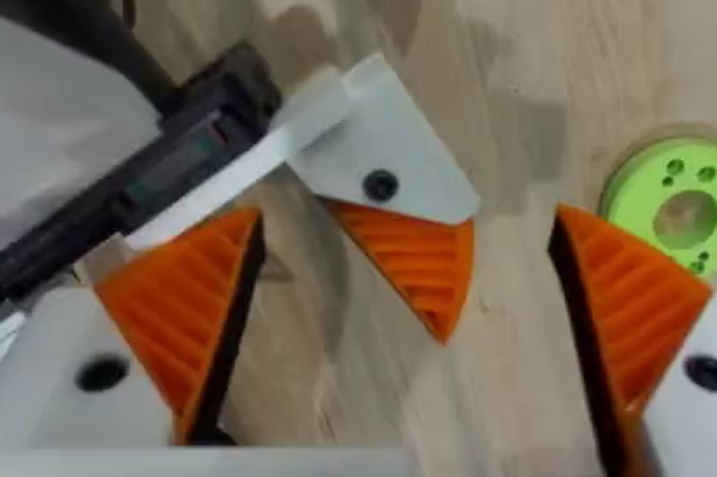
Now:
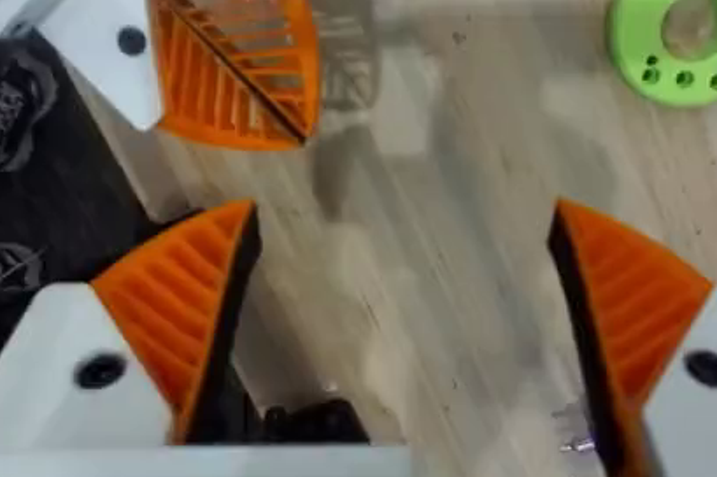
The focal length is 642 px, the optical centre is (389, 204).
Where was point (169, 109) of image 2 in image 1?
hidden
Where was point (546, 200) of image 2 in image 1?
[513, 338]
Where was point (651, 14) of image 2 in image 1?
[648, 204]
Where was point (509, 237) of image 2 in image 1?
[474, 370]
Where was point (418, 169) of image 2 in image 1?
[396, 302]
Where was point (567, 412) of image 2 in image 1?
out of view
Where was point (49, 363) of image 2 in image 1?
on the gripper
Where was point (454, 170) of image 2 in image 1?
hidden
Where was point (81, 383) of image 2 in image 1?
on the gripper
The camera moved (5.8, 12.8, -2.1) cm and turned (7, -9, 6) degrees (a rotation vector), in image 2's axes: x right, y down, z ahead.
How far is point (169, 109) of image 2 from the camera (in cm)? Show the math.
Match in image 1: hidden, so can't triangulate
Depth by eye ≈ 23.5 cm
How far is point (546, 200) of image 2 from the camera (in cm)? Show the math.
Match in image 1: (513, 338)
Lens distortion: small
Corrected for the turn = (513, 338) rotated by (-7, 9, -6) degrees = (647, 410)
Parallax in y = 410 - 200 = 210 px
Pixels from centre = 410 - 204 = 206 px
Depth = (focal length × move down - pixels from centre × move ahead) / parallax = (642 × 12.8 - 206 × (-2.1)) / 210 = (8217.6 - (-432.6)) / 210 = 8650.2 / 210 = 41.2 cm
